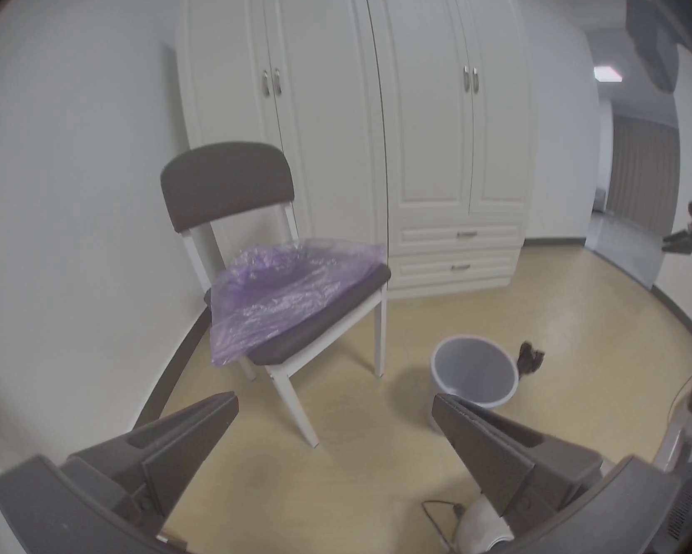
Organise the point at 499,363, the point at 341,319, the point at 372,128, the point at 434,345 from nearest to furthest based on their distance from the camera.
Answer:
the point at 341,319
the point at 499,363
the point at 372,128
the point at 434,345

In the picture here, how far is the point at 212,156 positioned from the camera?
1.528 ft

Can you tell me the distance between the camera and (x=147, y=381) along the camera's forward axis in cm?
56.3

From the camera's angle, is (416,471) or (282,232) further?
(282,232)

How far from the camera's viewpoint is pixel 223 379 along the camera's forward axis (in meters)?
0.744

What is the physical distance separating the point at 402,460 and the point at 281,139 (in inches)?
45.27

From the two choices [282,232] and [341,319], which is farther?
[282,232]

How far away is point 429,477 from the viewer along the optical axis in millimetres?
413

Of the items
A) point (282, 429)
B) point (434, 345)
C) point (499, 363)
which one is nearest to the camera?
point (499, 363)

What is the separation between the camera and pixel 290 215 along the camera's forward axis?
0.707 m

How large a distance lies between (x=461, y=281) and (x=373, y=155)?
31.22 inches

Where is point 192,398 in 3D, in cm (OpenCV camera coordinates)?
(-60.3, 47.7, 65.2)

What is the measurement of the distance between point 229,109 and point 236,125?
0.246 feet

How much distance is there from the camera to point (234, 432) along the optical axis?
0.551 meters

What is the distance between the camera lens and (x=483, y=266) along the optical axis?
106.8 centimetres

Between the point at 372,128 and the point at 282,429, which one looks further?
the point at 372,128

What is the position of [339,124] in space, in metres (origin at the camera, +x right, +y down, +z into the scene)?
(-0.018, -0.584, 0.730)

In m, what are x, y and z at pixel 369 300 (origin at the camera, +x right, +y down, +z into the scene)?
(0.056, 0.058, 0.520)

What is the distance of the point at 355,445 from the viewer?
52.0 centimetres

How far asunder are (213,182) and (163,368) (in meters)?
0.771

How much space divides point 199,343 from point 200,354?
89mm

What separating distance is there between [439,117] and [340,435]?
1202 millimetres

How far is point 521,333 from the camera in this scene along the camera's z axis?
0.818 m
